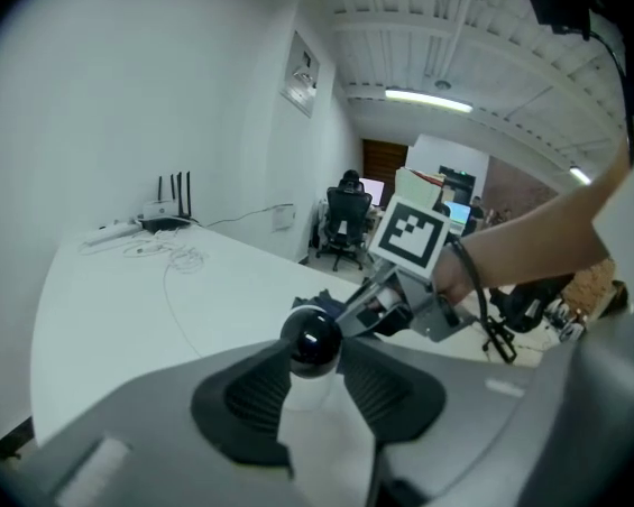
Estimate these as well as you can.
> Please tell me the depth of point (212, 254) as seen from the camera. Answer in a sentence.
It's roughly 0.435 m from the lens.
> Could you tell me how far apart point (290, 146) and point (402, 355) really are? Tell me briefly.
Approximately 1.400 m.
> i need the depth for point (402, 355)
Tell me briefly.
Depth: 0.077 m.
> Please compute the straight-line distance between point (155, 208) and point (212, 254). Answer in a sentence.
It comes to 0.365 m.
